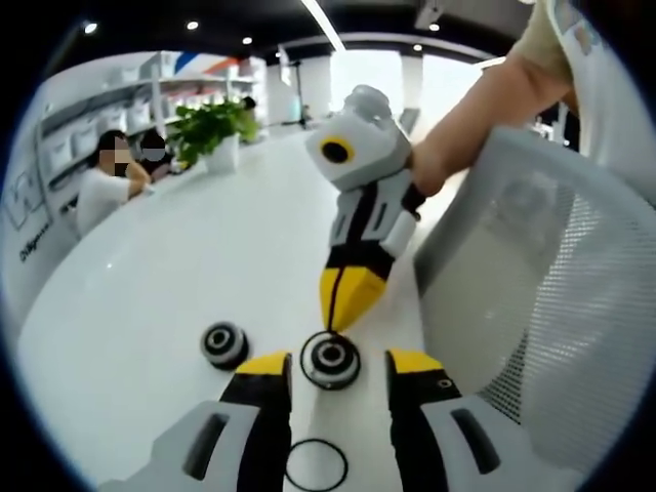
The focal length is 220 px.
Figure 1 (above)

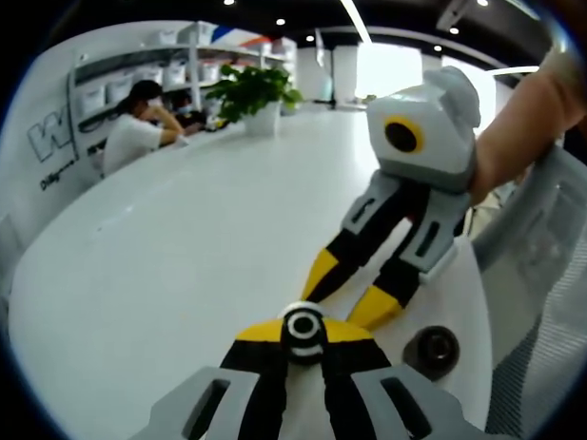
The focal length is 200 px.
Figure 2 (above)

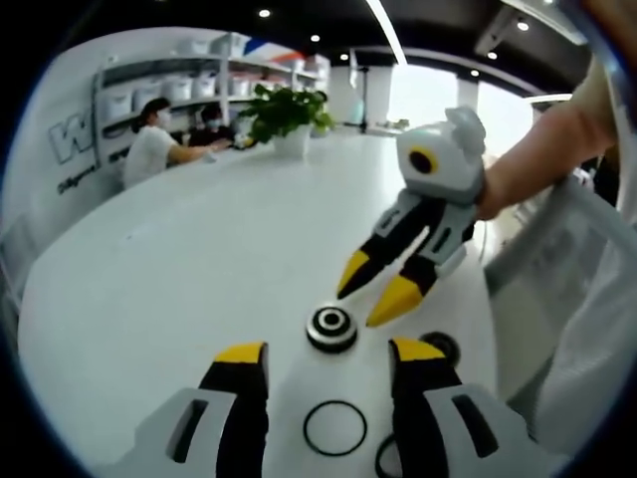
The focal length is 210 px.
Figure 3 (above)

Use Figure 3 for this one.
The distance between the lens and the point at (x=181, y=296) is 0.197 m.
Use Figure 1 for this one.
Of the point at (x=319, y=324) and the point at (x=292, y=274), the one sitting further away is the point at (x=292, y=274).
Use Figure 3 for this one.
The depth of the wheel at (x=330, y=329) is 0.155 m.
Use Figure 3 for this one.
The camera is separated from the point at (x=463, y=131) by 0.121 m.
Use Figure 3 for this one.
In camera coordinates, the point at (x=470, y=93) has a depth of 2.996 m.
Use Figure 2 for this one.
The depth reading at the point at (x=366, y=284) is 0.164 m.
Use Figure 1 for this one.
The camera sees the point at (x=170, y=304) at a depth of 0.208 m.
